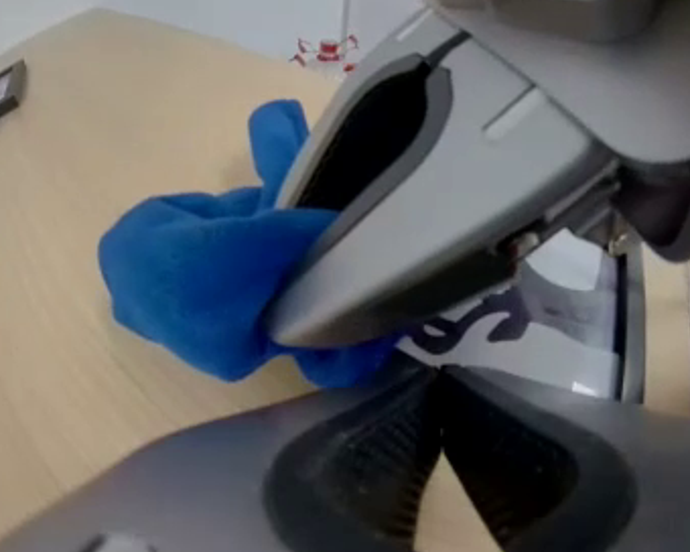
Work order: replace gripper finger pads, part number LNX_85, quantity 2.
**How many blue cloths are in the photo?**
There is one blue cloth.

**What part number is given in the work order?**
LNX_85

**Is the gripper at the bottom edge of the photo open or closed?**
Closed, or nearly so

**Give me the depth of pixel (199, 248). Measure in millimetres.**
It's about 107 mm away.

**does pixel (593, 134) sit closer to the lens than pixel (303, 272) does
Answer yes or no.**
Yes

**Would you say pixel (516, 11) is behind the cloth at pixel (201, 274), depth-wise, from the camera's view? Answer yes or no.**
No

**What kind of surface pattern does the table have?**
The table has a light wood-grain pattern.

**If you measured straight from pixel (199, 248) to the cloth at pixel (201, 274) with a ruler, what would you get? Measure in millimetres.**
Estimated: 9 mm.

